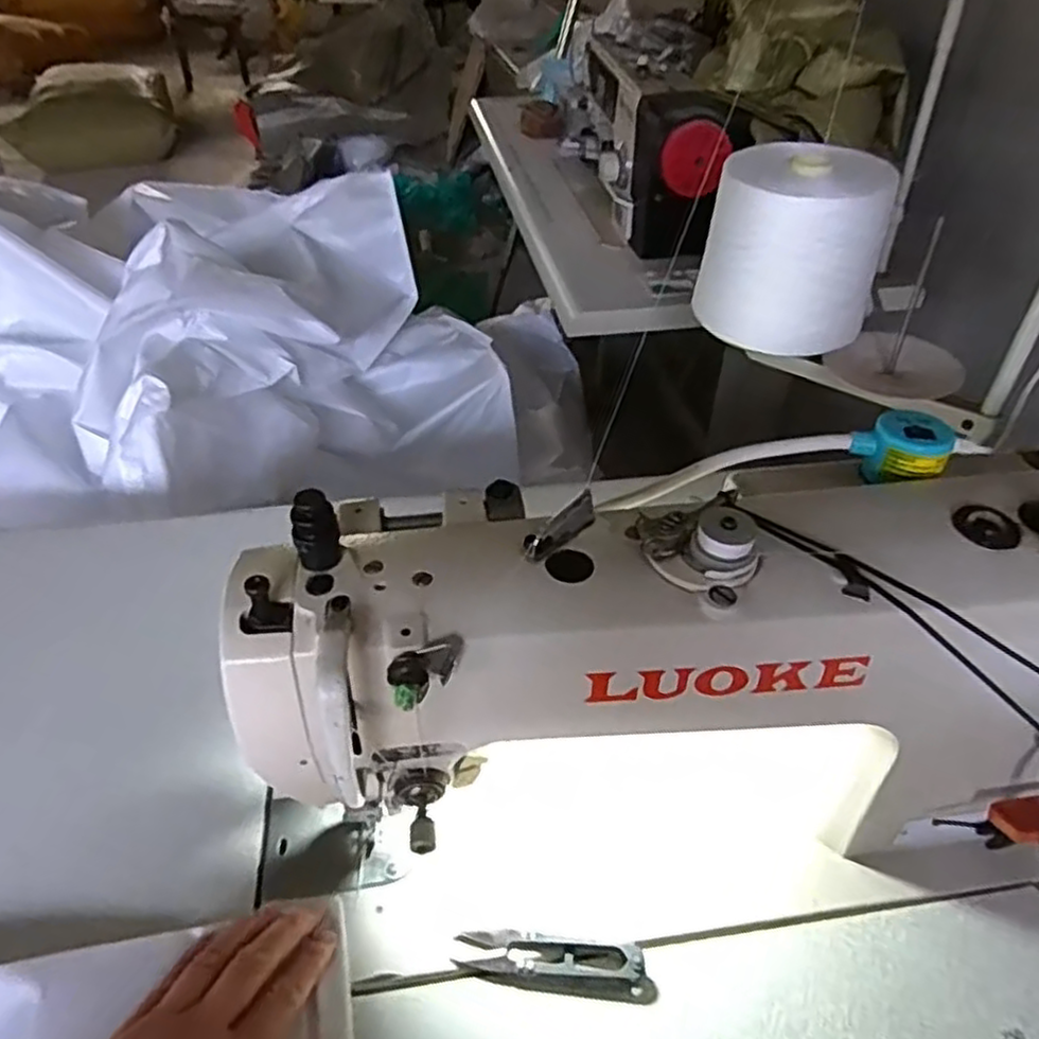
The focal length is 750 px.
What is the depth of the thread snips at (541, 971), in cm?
40.7
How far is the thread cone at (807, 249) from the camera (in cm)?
72.3
